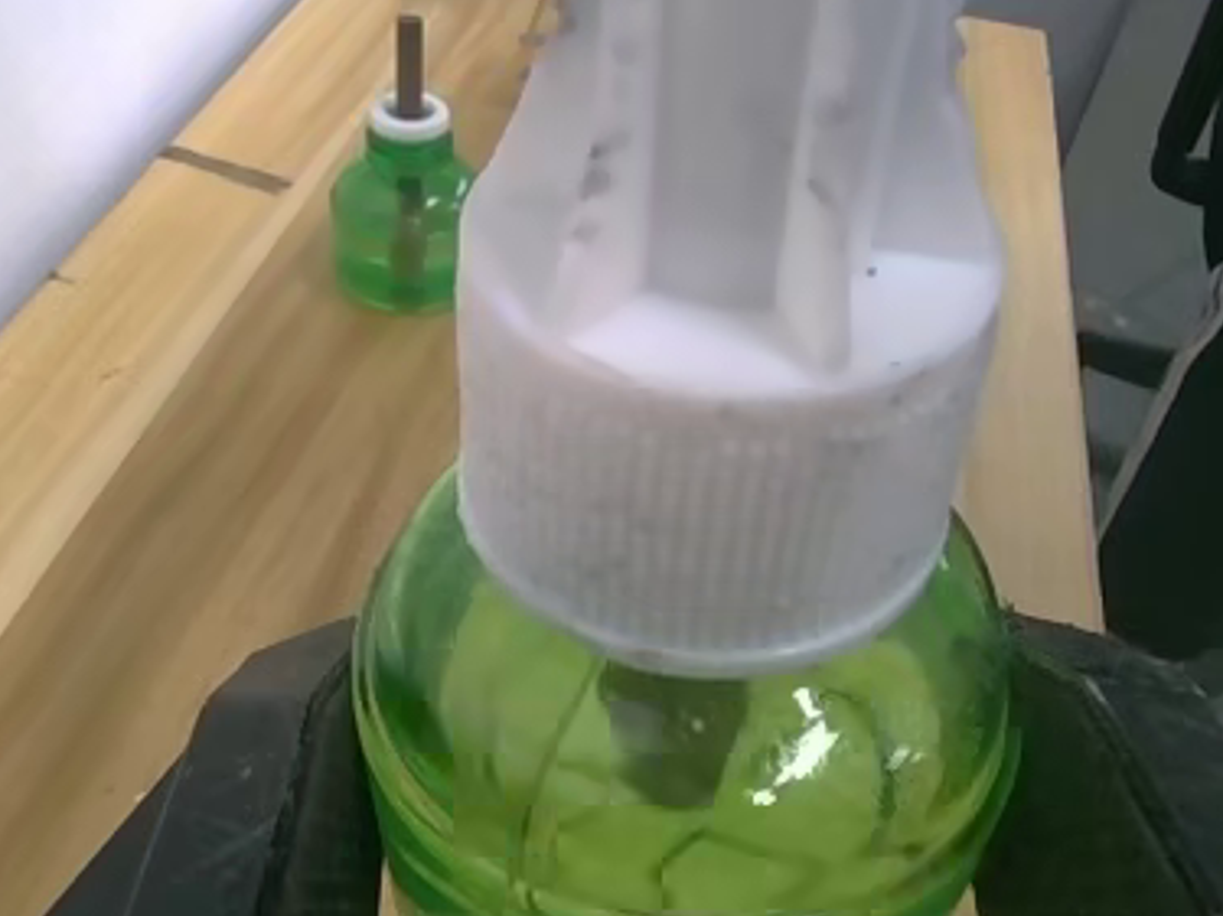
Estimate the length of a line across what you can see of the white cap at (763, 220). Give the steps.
Real span ≈ 2.4 cm
Edges: (468, 220), (986, 220)
Apparent span = 986 - 468 = 518 px
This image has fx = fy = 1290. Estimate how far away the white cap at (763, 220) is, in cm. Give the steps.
Depth = focal length × real span / apparent span = 1290 × 2.4 / 518 = 6.0 cm
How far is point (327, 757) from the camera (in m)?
0.074
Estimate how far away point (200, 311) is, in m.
0.349
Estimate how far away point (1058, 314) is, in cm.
37.6
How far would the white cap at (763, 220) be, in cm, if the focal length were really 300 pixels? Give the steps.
Depth = focal length × real span / apparent span = 300 × 2.4 / 518 = 1.4 cm
